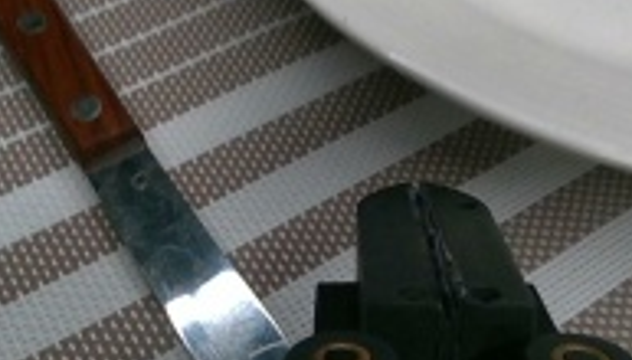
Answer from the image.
Point to a knife. Write 'unknown' for anything that's not in the picture.

(90, 129)

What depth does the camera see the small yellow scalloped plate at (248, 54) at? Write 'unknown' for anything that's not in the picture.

unknown

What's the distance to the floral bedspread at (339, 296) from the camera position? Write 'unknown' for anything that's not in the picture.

unknown

